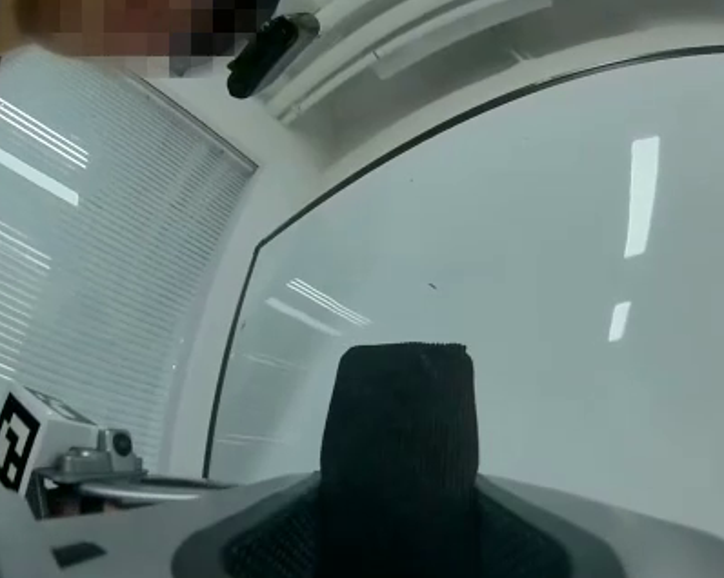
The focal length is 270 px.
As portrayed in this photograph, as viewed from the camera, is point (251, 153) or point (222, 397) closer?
point (222, 397)

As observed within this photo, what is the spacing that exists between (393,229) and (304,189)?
3.866 feet

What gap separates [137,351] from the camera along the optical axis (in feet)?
2.18

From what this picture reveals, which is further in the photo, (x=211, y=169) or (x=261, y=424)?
(x=211, y=169)

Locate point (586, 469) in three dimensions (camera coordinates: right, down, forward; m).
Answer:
(0.126, 0.097, 0.102)

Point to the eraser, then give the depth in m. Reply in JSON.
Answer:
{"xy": [395, 493], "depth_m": 0.072}

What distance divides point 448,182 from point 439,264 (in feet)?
0.38

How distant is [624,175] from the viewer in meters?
0.17

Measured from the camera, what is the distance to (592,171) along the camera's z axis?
0.19 m

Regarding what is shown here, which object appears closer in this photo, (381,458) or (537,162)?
(381,458)

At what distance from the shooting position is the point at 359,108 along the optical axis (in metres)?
1.71

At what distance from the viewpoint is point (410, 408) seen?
0.09 meters

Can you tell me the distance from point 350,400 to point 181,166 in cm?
117.3

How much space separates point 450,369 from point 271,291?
42.5 cm

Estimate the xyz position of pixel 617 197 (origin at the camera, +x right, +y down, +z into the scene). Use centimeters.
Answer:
(19.7, -8.3, 16.5)

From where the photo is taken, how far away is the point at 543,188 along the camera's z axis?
217 mm

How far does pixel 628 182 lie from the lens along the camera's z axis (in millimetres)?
164

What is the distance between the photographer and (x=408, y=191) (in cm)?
34.5
